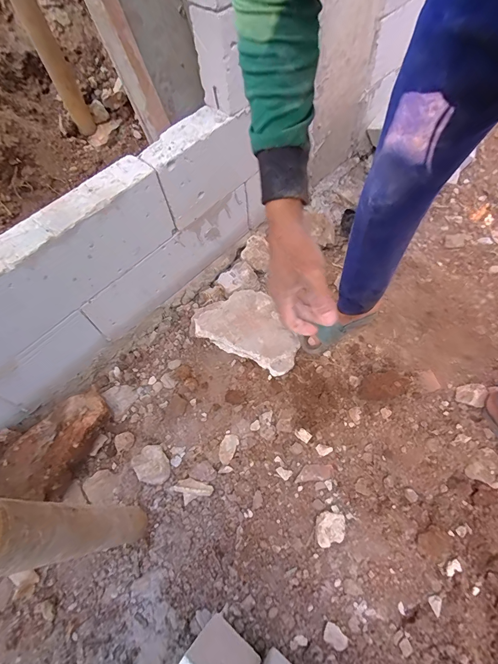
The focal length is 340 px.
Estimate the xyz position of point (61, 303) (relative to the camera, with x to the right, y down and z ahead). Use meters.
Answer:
(-0.441, -0.066, 0.790)

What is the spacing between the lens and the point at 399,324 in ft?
3.318

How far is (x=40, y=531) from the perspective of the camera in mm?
362

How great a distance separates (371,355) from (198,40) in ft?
2.877

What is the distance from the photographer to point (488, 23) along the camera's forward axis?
1.270 ft

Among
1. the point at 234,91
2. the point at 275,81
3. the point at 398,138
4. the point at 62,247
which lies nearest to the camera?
the point at 275,81

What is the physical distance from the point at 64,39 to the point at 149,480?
1.540m

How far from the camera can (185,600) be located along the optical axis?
65.8cm

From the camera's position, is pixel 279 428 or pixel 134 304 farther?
pixel 134 304

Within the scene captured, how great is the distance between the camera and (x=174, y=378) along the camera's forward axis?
99.3 centimetres

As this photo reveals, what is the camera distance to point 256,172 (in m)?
1.038

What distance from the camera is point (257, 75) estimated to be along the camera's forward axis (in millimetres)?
329

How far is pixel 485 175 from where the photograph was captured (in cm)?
137.8

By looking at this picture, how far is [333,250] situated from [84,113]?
3.373 ft

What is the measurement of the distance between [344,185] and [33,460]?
1.423 meters

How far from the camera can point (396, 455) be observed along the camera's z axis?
0.798 m

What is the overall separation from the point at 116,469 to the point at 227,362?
40.9 cm

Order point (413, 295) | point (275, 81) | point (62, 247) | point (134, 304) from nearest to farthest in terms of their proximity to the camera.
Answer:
point (275, 81), point (62, 247), point (134, 304), point (413, 295)

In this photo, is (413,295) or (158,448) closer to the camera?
(158,448)

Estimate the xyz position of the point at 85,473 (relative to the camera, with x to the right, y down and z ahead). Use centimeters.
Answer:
(-42.6, 37.0, 87.7)

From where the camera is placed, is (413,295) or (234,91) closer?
(234,91)

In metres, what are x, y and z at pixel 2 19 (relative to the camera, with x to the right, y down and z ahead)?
(-0.845, -1.075, 1.157)

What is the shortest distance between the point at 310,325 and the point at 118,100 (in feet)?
4.252
